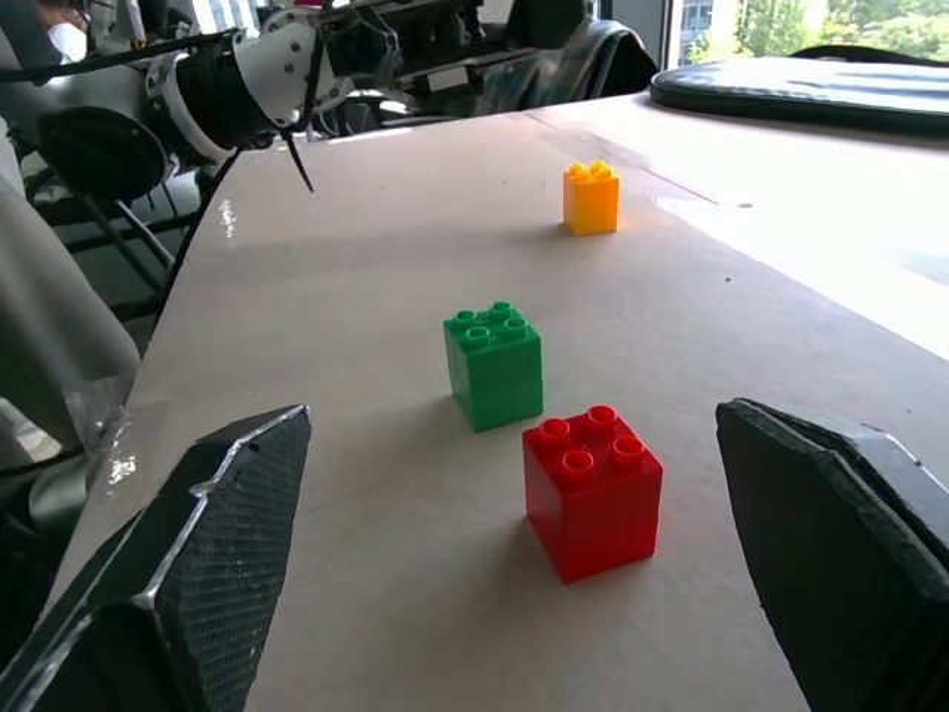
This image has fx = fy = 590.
Query: I'm wondering whether the yellow cube is less wide than 2 cm. It may not be in the frame, in which case answer "can't see it".
Result: nope
